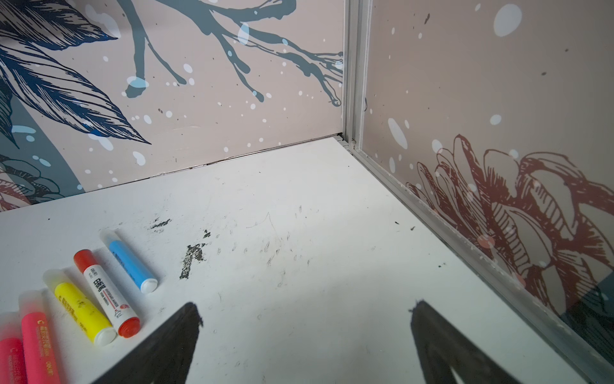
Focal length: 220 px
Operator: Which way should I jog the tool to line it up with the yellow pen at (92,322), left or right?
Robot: Left.
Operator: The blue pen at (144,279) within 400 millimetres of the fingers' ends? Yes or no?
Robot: Yes.
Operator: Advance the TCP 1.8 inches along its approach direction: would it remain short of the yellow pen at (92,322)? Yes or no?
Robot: Yes.
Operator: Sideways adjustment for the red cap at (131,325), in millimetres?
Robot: 154 millimetres left.
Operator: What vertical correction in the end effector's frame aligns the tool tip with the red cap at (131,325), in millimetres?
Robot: 101 millimetres down.
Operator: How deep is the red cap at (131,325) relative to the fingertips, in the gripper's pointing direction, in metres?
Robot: 0.060 metres.
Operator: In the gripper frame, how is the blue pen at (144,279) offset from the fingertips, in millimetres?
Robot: 166 millimetres left, then 91 millimetres down, then 100 millimetres forward.
